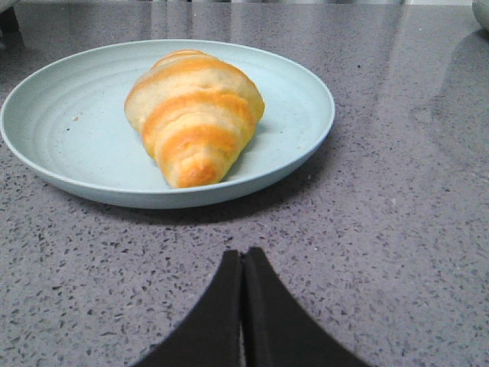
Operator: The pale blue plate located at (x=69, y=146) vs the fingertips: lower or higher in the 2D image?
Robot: higher
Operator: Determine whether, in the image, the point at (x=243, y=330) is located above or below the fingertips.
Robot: below
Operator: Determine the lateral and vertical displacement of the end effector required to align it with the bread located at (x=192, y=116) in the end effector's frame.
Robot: left 0.031 metres / up 0.026 metres
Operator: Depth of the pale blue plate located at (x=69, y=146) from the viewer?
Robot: 0.233 metres
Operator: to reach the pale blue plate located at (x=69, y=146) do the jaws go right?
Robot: no
